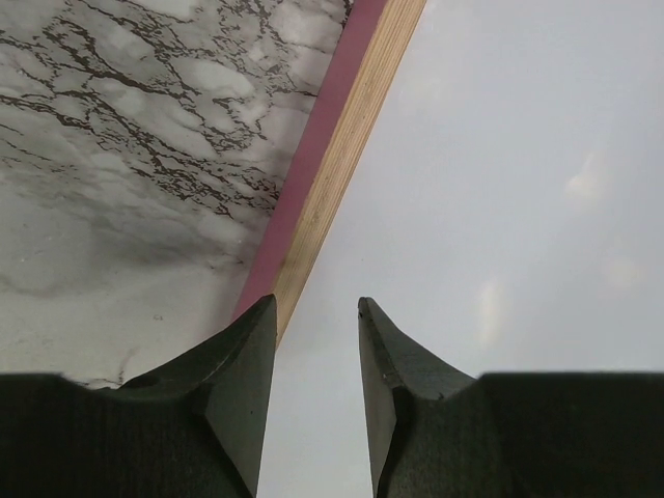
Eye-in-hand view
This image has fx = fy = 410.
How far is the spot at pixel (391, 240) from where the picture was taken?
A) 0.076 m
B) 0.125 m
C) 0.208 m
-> C
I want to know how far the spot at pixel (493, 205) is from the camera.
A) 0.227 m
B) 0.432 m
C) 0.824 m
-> A
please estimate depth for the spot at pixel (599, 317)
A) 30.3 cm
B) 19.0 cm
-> A
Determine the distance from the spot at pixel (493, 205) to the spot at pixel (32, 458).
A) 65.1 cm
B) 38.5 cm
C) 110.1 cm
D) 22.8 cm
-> D
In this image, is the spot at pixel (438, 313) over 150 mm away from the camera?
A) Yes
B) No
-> A
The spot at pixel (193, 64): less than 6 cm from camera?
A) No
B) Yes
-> A
